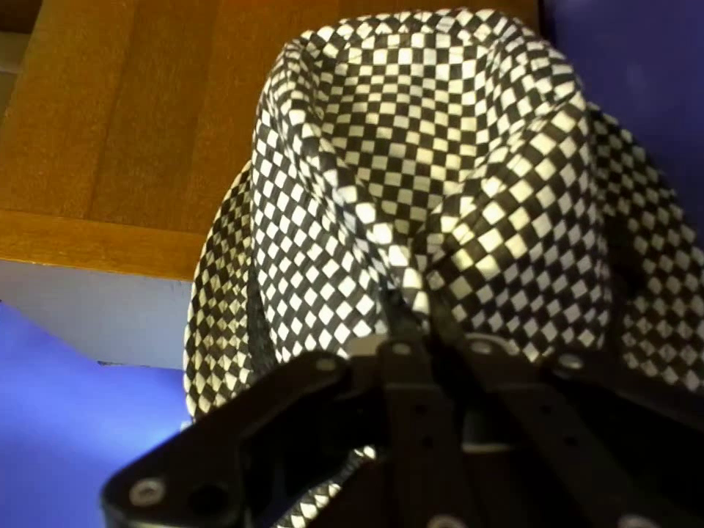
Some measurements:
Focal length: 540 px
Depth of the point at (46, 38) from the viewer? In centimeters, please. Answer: Estimated at 37.7 centimeters.
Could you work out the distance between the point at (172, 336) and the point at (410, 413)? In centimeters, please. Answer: Estimated: 42.4 centimeters.
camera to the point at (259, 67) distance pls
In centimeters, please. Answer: Close to 39.6 centimeters.
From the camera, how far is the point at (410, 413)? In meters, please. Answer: Estimated at 0.097 meters.
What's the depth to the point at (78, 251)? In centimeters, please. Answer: Approximately 33.1 centimeters.
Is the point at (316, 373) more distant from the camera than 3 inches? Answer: Yes.
